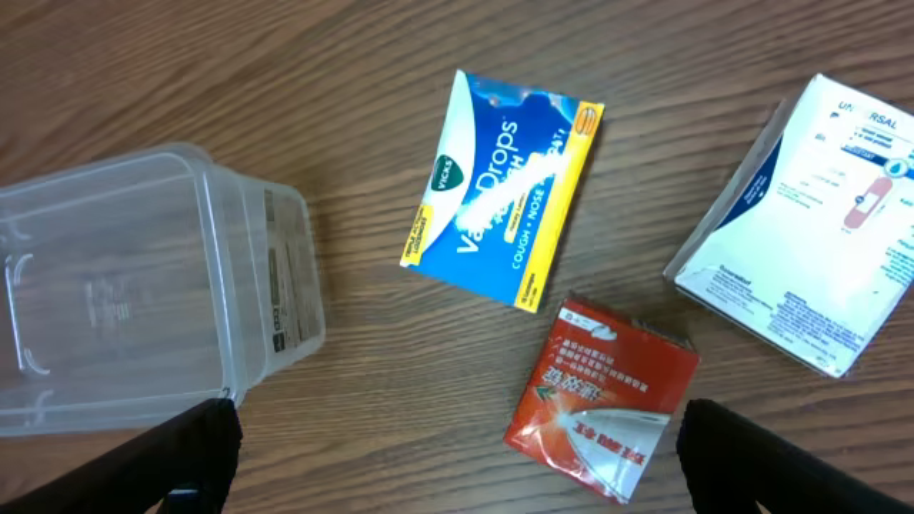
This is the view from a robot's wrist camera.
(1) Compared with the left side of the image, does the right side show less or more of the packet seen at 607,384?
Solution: more
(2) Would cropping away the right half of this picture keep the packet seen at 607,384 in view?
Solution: no
